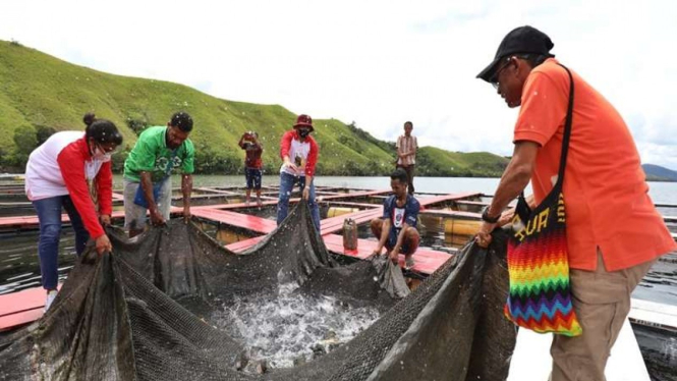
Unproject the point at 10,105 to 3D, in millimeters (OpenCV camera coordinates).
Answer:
(-44086, -11432, 45562)

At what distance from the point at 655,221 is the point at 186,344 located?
2844mm

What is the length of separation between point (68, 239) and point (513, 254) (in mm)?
9204

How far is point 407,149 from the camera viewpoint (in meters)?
10.2

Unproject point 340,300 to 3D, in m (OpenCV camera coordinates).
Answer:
(0.03, 1.42, 4.39)

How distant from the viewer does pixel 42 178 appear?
308 centimetres

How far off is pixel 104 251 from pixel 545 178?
9.32 feet

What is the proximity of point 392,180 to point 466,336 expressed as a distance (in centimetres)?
290

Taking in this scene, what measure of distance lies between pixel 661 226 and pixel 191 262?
13.6ft

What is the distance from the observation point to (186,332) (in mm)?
2666

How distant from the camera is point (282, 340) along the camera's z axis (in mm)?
3529

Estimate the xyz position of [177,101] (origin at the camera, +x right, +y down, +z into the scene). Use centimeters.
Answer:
(-3748, -2076, 7894)

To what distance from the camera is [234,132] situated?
76938 millimetres

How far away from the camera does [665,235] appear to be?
58.9 inches

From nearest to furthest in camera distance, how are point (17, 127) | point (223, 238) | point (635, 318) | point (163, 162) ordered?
point (635, 318)
point (163, 162)
point (223, 238)
point (17, 127)

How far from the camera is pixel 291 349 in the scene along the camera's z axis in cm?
336

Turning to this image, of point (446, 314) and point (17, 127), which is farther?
point (17, 127)

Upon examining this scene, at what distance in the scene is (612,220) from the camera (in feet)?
4.71

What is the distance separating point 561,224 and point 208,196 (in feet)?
44.1

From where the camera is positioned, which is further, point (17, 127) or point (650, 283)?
point (17, 127)

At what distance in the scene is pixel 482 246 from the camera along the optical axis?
72.2 inches

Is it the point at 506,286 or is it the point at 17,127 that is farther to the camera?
the point at 17,127

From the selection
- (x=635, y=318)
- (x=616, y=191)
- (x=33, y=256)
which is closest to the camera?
(x=616, y=191)
